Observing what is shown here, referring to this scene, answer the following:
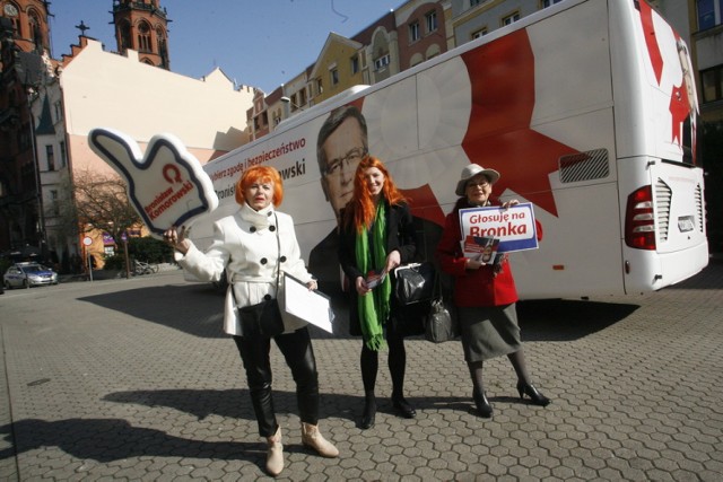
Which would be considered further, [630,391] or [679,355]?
[679,355]

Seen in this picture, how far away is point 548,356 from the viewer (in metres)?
4.51

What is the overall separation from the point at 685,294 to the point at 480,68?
16.0 feet

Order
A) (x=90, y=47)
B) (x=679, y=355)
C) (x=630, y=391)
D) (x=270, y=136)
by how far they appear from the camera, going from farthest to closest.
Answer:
1. (x=90, y=47)
2. (x=270, y=136)
3. (x=679, y=355)
4. (x=630, y=391)

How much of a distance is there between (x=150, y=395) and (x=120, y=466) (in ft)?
4.72

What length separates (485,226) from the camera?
3119 millimetres

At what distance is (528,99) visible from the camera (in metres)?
4.99

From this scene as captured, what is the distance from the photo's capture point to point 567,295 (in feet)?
16.1

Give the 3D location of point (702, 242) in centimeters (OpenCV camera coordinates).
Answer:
(420, 1, 560)

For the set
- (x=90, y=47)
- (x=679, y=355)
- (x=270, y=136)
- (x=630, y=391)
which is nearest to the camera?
(x=630, y=391)

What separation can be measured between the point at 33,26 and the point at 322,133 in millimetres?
76326

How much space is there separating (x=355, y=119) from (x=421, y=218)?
2.04 meters

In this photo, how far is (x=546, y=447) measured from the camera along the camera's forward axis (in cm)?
274

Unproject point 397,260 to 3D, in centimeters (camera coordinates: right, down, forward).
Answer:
(23, 13, 297)

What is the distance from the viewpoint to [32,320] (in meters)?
11.1

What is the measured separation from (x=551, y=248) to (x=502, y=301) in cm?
215

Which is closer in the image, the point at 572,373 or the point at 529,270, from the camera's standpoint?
the point at 572,373

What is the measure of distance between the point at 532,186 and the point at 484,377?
2.24 m

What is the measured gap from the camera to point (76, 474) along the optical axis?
2.88 metres

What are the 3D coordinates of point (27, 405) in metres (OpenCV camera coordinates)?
(-3.17, 1.57, 4.31)

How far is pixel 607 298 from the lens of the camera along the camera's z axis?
6.95 m

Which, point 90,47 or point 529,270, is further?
point 90,47

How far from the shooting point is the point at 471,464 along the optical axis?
262cm
